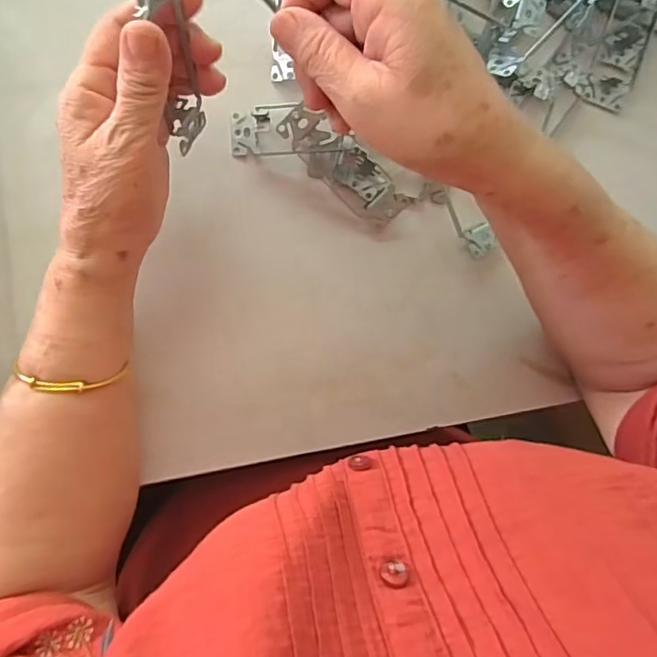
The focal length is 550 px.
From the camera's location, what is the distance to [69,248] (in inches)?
10.97

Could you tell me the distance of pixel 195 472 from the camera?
380 millimetres

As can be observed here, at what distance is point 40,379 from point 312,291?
0.602 ft

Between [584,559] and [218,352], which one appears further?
[218,352]

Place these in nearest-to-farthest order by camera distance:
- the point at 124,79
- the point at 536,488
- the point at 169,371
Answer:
1. the point at 124,79
2. the point at 536,488
3. the point at 169,371

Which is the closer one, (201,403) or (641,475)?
(641,475)

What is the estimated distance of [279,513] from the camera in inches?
11.10

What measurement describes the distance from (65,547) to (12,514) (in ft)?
0.13

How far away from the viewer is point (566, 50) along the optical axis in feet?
1.39

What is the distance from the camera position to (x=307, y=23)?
0.25 m

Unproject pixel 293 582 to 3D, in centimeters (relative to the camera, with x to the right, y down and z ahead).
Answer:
(-1.7, 10.5, 24.9)

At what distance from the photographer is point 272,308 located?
0.38m

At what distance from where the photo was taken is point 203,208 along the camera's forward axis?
36.7 centimetres

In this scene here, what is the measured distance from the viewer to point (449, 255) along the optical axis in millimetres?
410

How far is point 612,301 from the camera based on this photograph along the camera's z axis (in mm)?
321

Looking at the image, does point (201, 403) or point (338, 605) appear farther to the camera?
point (201, 403)

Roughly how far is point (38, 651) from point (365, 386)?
0.788 ft

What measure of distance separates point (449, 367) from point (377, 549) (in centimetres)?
17.5

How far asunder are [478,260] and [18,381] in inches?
12.38

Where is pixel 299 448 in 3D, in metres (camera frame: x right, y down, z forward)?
(-0.023, 0.080, 0.397)

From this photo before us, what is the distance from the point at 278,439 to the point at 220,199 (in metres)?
0.17

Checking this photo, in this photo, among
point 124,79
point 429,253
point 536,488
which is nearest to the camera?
point 124,79

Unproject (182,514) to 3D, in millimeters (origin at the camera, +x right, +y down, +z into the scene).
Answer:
(-116, 140, 439)
